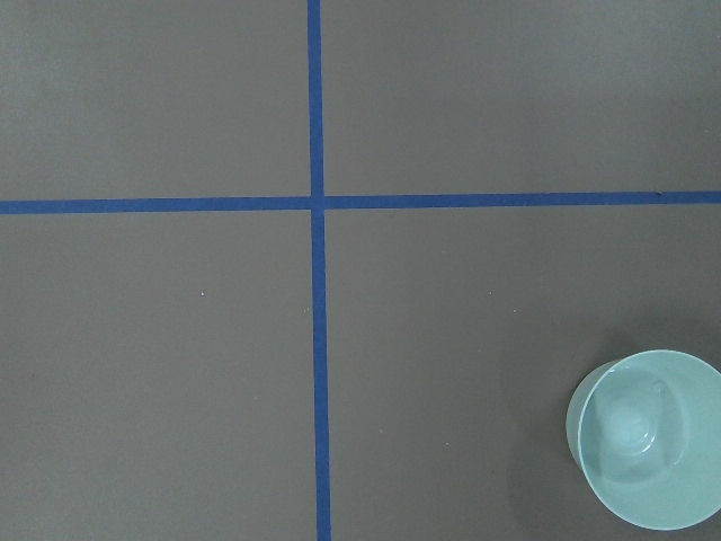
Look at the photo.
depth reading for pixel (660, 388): 400 millimeters
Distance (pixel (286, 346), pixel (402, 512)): 150 millimeters
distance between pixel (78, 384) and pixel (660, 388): 438 millimeters
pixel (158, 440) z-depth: 384 millimeters
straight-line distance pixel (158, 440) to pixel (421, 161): 287 millimeters
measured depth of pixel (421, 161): 405 millimeters
